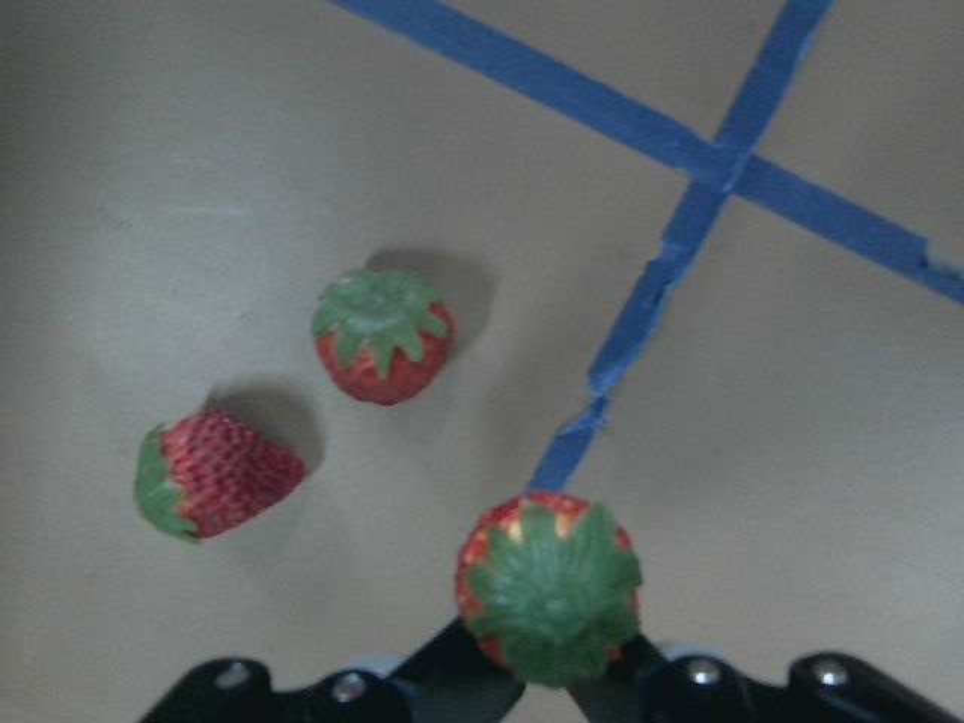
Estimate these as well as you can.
Question: To list the upright strawberry near (380, 335) ahead of the held strawberry near (549, 589) when naming things across the image from one edge to the other, which edge, left or right, do you begin at?
Answer: left

Question: Suppose a calibration error shifted a marker from the held strawberry near (549, 589) to the upright strawberry near (380, 335). In which direction is the shift, right or left?
Answer: left

